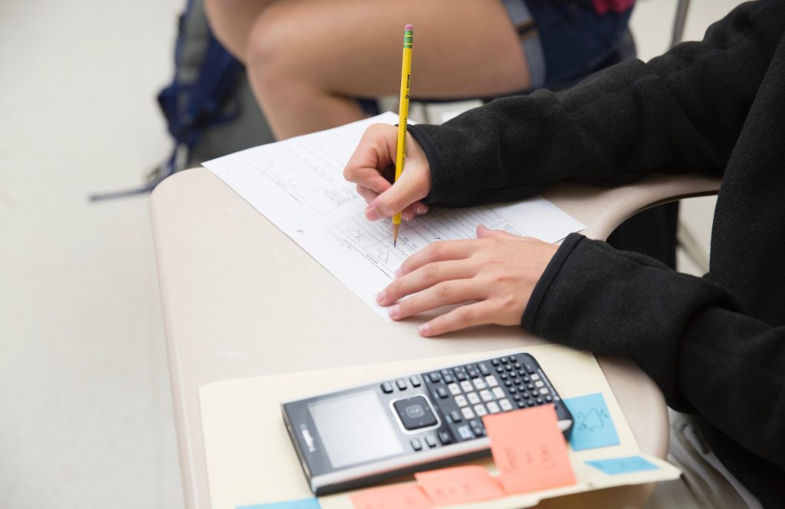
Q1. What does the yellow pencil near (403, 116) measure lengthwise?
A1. 179 millimetres

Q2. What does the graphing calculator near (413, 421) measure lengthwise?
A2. 175 millimetres

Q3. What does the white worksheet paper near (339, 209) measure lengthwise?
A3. 331 millimetres

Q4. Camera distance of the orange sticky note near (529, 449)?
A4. 782 millimetres

